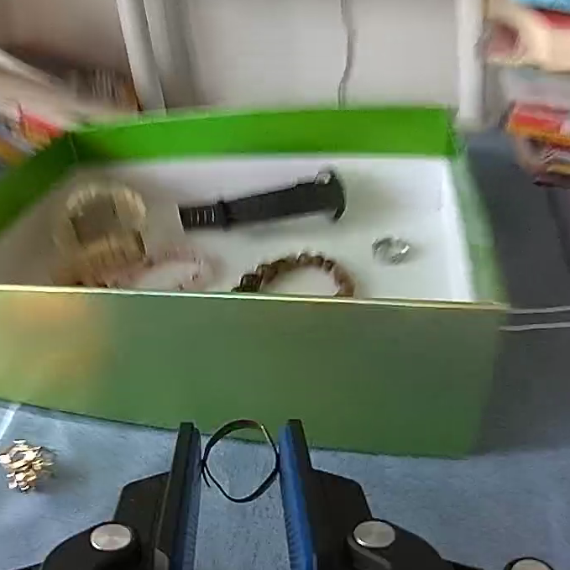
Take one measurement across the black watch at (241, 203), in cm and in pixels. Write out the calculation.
Physical span ≈ 11.0 cm
Edges: (178, 210), (345, 193)
Span in pixels = √((345 − 178)² + (210 − 193)²) = 168 px
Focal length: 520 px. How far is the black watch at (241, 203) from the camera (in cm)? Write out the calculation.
Depth = focal length × physical span ÷ span in pixels = 520 × 11.0 ÷ 168 = 34.0 cm
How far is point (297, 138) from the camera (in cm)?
32.6
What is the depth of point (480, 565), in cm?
14.4
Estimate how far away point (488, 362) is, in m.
0.147
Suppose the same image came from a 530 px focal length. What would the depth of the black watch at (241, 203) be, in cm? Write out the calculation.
Depth = focal length × physical span ÷ span in pixels = 530 × 11.0 ÷ 168 = 34.7 cm
